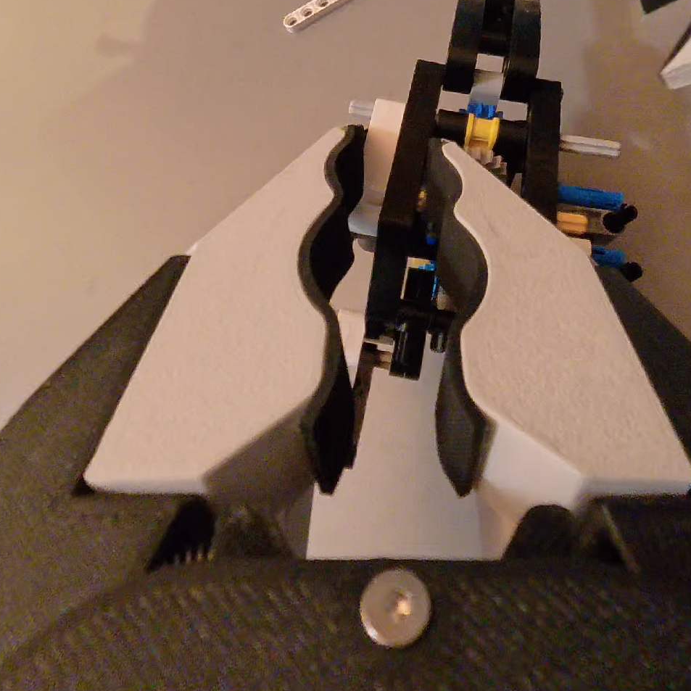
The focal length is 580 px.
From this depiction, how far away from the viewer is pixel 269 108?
23.3 cm

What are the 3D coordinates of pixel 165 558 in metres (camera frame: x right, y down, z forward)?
(-0.017, 0.019, 0.066)

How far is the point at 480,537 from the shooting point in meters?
0.179

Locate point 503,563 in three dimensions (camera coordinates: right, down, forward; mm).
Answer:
(15, 19, 59)

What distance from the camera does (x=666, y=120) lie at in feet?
0.572

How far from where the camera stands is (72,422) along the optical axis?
0.078 meters

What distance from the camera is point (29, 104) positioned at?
0.284 meters

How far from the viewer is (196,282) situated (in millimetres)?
94

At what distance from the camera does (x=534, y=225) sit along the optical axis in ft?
0.325

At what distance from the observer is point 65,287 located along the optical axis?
0.251 meters

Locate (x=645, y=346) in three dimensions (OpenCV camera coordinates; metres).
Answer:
(0.042, -0.001, 0.079)

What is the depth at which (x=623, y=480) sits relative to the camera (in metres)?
0.067
